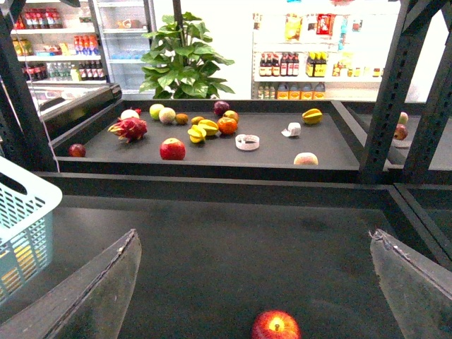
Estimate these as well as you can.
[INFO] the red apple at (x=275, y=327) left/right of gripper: right
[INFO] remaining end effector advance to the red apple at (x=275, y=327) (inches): 7.2
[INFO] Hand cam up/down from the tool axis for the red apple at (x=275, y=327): down
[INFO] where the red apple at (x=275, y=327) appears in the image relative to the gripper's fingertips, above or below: below
